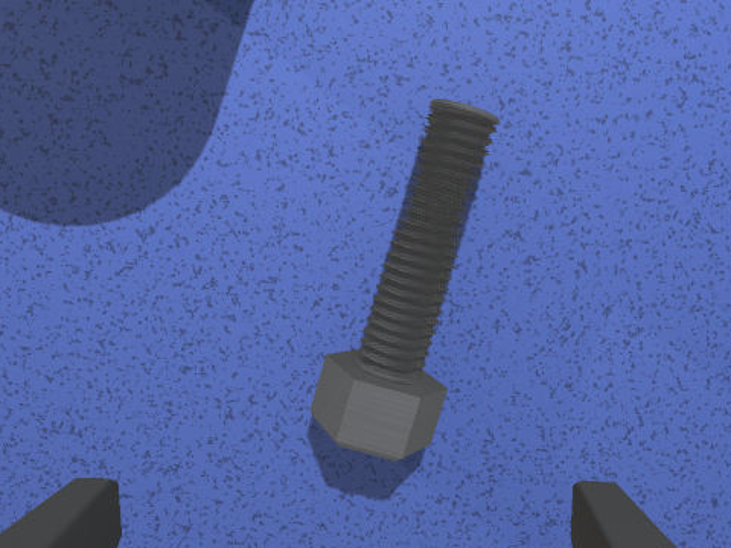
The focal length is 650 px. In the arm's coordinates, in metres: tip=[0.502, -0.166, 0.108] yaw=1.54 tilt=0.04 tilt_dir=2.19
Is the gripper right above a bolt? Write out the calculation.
Bolt: at (387, 369)
Going straight down, the gripper lands at: (360, 390)
Error right in the picture ≈ 0.007 m
Error up in the picture ≈ 0.002 m
Picture right, in the arm's axes = (cos(yaw), sin(yaw)) = (cos(1.54), sin(1.54)) = (0.031, 1.000)
Picture up, in the arm's axes = (-sin(yaw), cos(yaw)) = (-1.000, 0.031)
Move = error right × picture right + error up × picture up = 0.007 × (0.031, 1.000) + 0.002 × (-1.000, 0.031) = (-0.002, 0.007) m
Target = tip + move = (0.502, -0.166) + (-0.002, 0.007) = (0.500, -0.159) m
Distance to move = √((-0.002)² + 0.007²) = 0.007 m
Lined up (within 0.02 m)? 0.007 < 0.02, so yes
